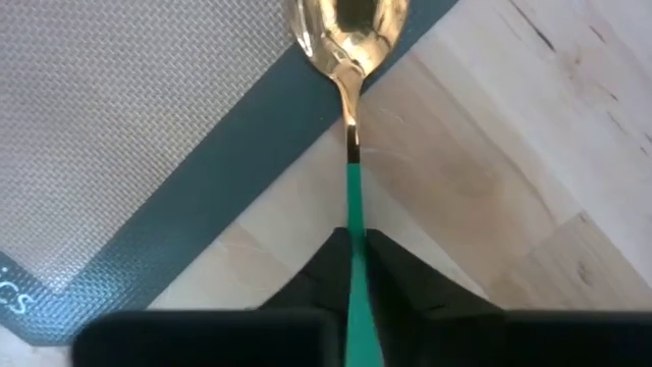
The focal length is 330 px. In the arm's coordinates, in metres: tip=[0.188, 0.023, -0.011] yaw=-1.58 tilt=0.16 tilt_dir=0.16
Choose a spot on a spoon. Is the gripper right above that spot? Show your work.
Spoon: at (350, 133)
Where the gripper would land: (358, 239)
Offset right in the picture ≈ -0.003 m
Offset up in the picture ≈ 0.035 m
Picture right, in the arm's axes = (cos(yaw), sin(yaw)) = (cos(-1.58), sin(-1.58)) = (-0.009, -1.000)
Picture up, in the arm's axes = (-sin(yaw), cos(yaw)) = (1.000, -0.009)
Move = offset right × picture right + offset up × picture up = -0.003 × (-0.009, -1.000) + 0.035 × (1.000, -0.009) = (0.035, 0.003) m
Target = tip + move = (0.188, 0.023) + (0.035, 0.003) = (0.223, 0.026) m
Distance to move = √(0.035² + 0.003²) = 0.035 m
Lined up (within 0.02 m)? 0.035 ≥ 0.02, so no
